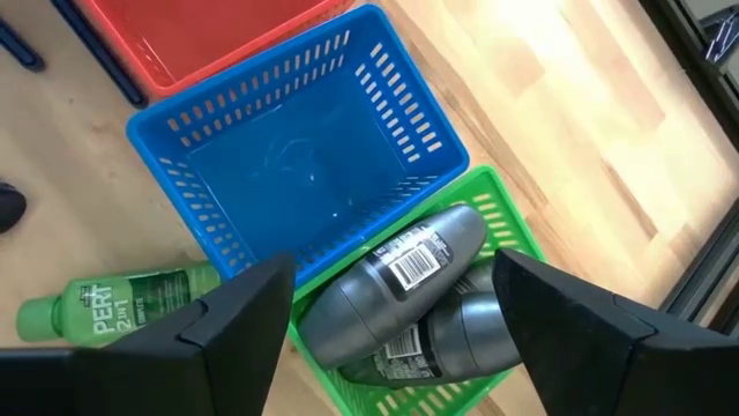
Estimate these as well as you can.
In the approach direction, what's the distance between the fingertips and the blue tray seen at (299, 162) in centimeters? No need to be exact. -> about 15 cm
Is the green tray seen at (507, 220) leftwards compared to the claw? (Y/N) -> N
Am I to the right of the blue tray seen at (299, 162), meaning I should slide left? (Y/N) -> Y
how far away is the green tray seen at (507, 220) from the camera in this shot
I need it in centimeters. No need to be exact. -> about 24 cm
